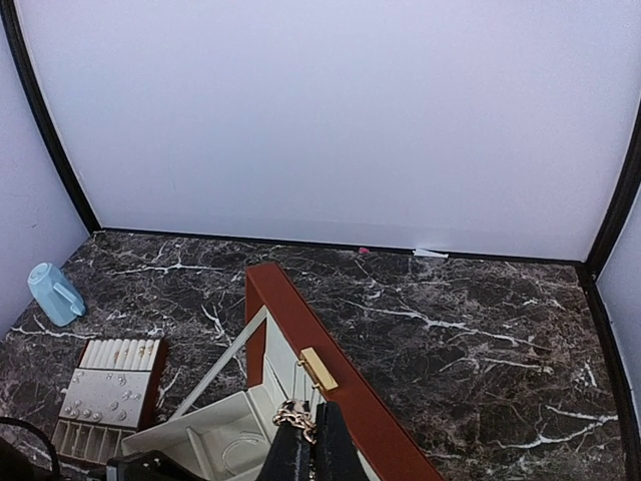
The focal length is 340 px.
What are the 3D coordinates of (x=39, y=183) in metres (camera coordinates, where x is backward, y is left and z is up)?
(-0.658, 0.672, 0.142)

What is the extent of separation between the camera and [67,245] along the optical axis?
760 millimetres

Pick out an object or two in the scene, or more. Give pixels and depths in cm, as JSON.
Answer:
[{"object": "compartment tray", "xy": [72, 436], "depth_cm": 34.9}, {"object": "blue cup", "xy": [55, 289], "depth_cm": 50.4}, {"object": "gold clasp", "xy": [318, 369], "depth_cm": 19.4}]

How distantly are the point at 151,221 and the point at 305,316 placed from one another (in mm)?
657

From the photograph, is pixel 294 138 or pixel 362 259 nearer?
pixel 294 138

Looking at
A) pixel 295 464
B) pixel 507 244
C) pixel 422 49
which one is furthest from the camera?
pixel 507 244

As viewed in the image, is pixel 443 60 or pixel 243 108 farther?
pixel 243 108

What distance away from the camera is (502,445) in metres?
0.309

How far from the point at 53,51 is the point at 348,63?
636 millimetres

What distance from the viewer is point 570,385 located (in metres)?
0.341

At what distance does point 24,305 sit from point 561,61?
1150mm

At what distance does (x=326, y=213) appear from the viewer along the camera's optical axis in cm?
62.2

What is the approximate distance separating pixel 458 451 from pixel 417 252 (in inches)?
14.28

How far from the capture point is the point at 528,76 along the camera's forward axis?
37.7 centimetres

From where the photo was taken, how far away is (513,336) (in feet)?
1.385

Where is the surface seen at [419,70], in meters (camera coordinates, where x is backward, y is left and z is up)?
(-0.424, -0.151, 0.238)

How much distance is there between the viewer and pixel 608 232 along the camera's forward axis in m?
0.452

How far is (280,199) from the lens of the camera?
627mm
